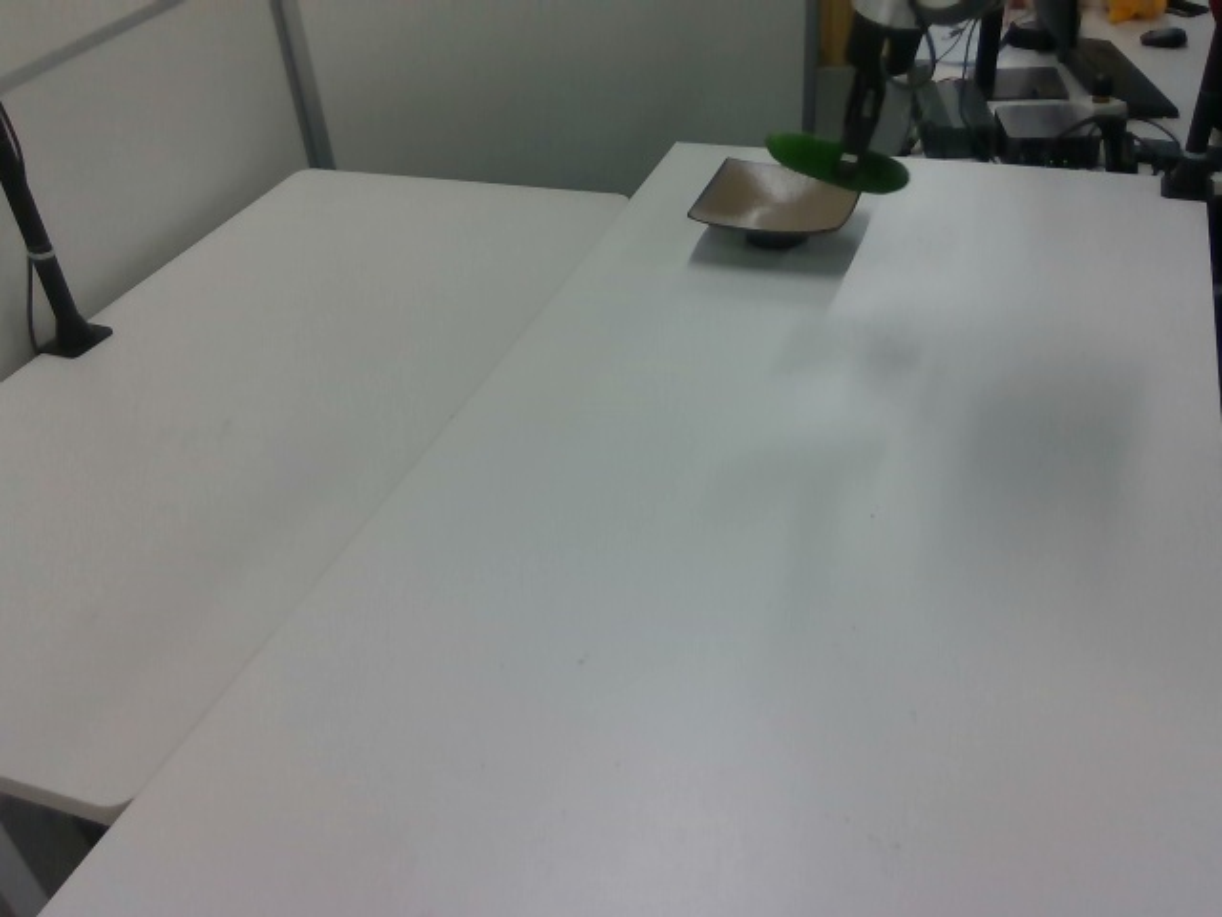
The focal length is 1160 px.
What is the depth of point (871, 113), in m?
1.203
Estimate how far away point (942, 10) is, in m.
1.026
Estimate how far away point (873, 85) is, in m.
1.209
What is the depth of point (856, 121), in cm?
121.1
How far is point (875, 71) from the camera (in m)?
1.199
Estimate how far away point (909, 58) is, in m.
1.196
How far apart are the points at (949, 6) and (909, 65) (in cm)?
18.7
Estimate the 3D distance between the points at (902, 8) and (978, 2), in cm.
14.6
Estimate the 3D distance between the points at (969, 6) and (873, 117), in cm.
19.8
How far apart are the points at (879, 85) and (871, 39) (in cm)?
4.8
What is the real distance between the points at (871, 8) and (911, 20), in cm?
4.1
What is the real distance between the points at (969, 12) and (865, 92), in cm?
19.9
